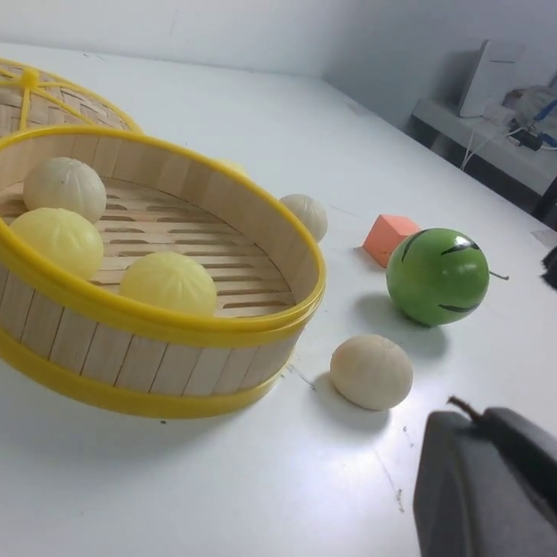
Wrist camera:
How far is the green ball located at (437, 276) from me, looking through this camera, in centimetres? Close to 52.0 cm.
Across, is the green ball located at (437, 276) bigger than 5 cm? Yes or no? yes
